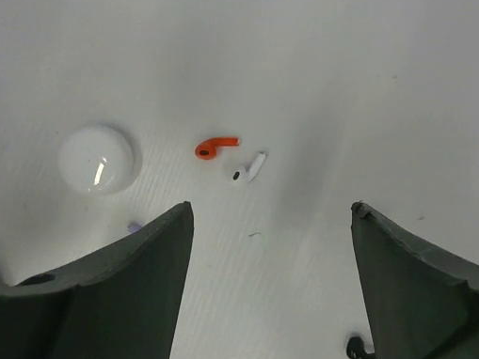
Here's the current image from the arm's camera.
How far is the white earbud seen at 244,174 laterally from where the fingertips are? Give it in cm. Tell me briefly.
About 2 centimeters to the left, I think.

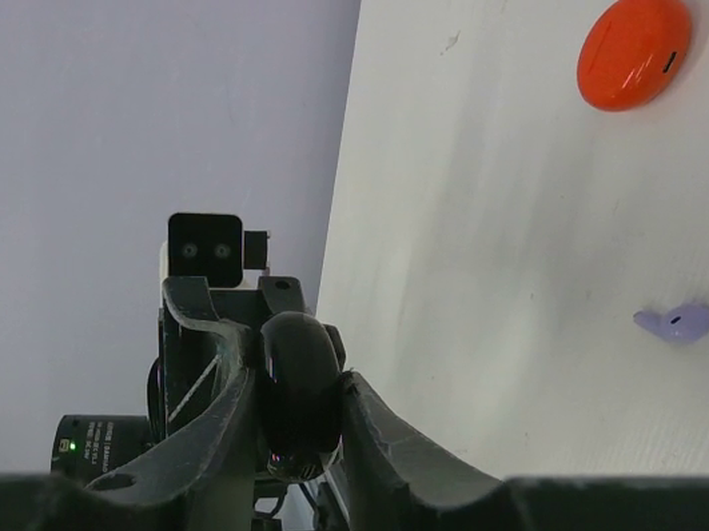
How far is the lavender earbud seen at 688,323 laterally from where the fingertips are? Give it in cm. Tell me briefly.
About 15 centimeters to the right, I think.

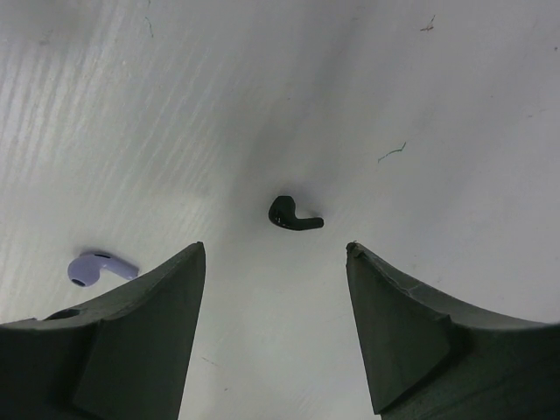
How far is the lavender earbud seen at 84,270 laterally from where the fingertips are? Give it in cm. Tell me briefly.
About 10 centimeters to the left, I think.

